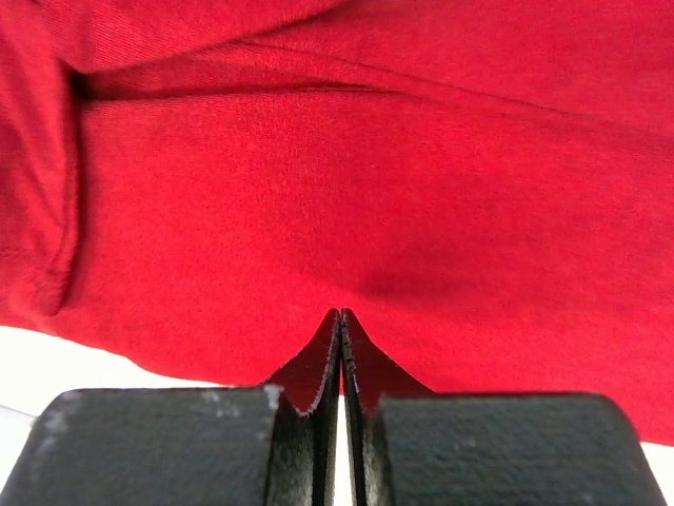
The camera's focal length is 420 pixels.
closer to camera (the surface at (x=350, y=288) vs the surface at (x=312, y=169)) - The surface at (x=312, y=169)
closer to camera (the shirt at (x=316, y=178) vs the surface at (x=433, y=322)) - The shirt at (x=316, y=178)
closer to camera (the surface at (x=631, y=21) vs the surface at (x=150, y=370)) - The surface at (x=631, y=21)
closer to camera (the surface at (x=186, y=308) vs the surface at (x=543, y=130)) - The surface at (x=543, y=130)
